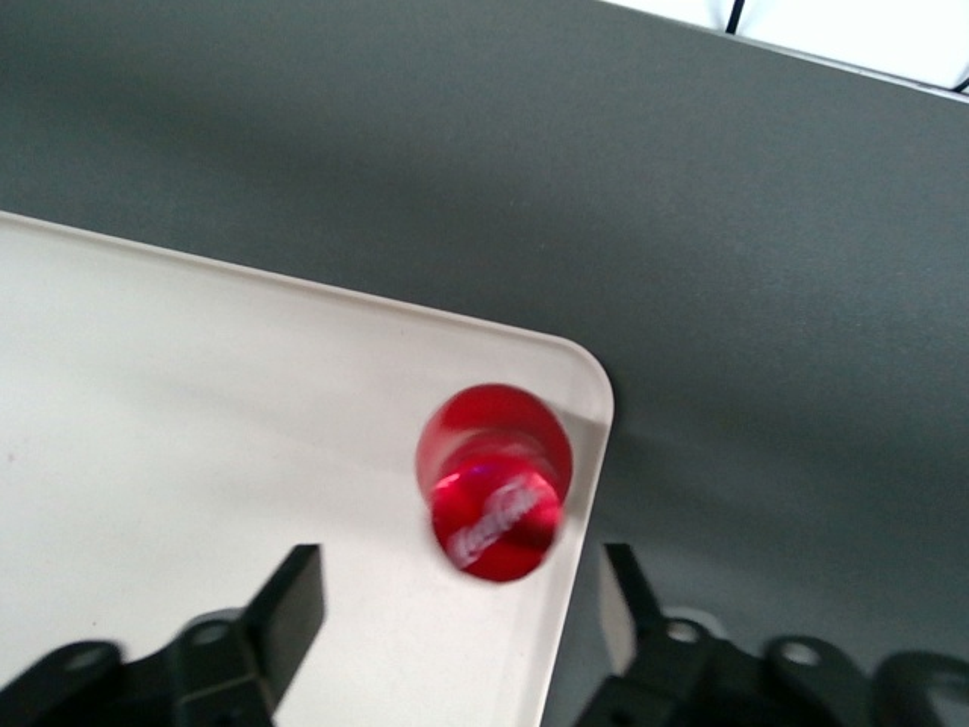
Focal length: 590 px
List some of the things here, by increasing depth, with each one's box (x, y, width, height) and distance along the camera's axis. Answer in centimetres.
1. red bottle: [416, 383, 156, 199], 17.5 cm
2. white tray: [0, 214, 612, 513], 31.3 cm

